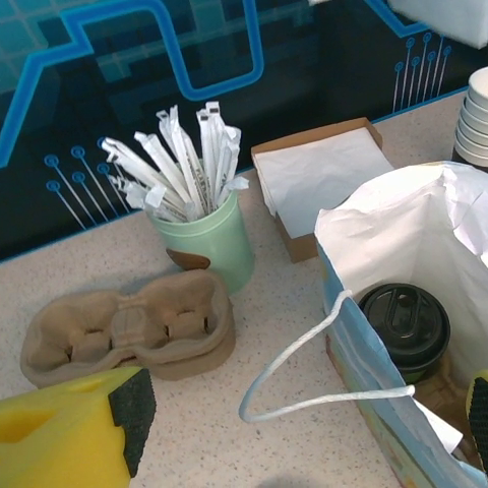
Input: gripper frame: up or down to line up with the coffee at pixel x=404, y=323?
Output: Down.
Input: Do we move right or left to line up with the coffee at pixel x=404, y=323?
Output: Right.
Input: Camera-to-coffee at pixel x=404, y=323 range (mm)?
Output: 361 mm.
